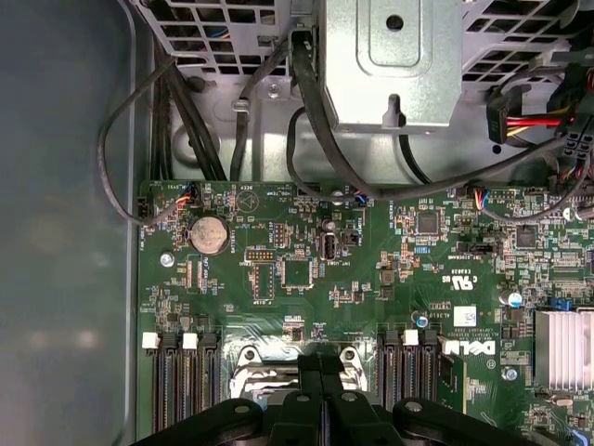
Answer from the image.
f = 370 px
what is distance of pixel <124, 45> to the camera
Its depth is about 7.4 inches.
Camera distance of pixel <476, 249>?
Maybe 8.0 inches.
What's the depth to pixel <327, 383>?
It's 5.1 inches away.
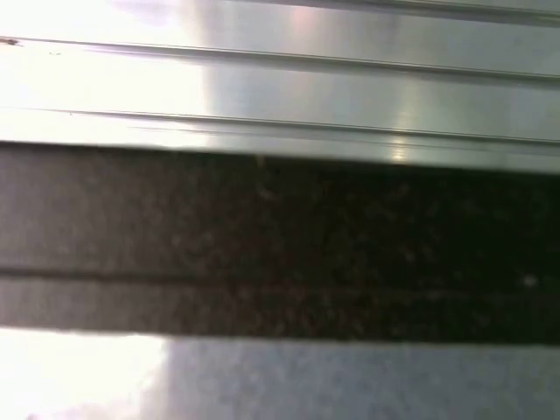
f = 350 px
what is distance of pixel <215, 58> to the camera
Its depth is about 7.9 inches.
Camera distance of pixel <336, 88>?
Maybe 8.0 inches.
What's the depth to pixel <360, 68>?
It's 8.0 inches away.
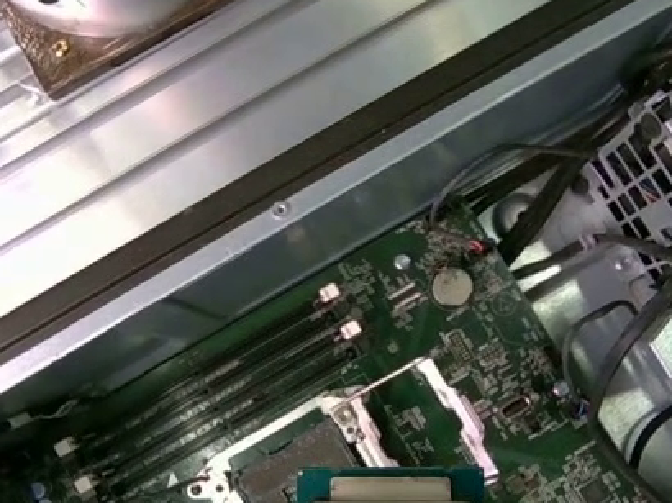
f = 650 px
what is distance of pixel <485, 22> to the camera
Its depth is about 14.8 inches.
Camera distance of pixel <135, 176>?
Maybe 14.7 inches.
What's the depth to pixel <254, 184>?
It's 7.3 inches away.
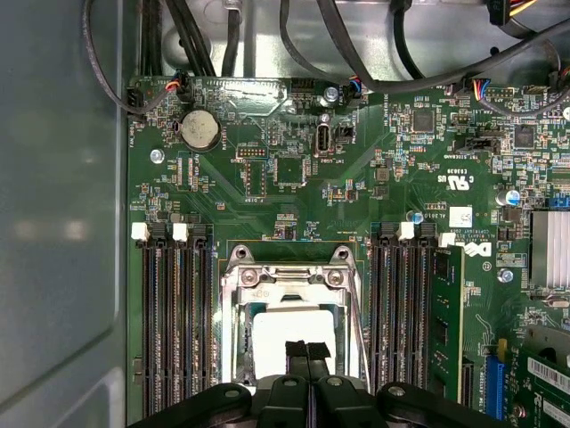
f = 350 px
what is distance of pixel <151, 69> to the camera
Its depth is about 8.0 inches.
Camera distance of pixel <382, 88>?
Maybe 7.2 inches.
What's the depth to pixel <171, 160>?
It's 7.6 inches away.
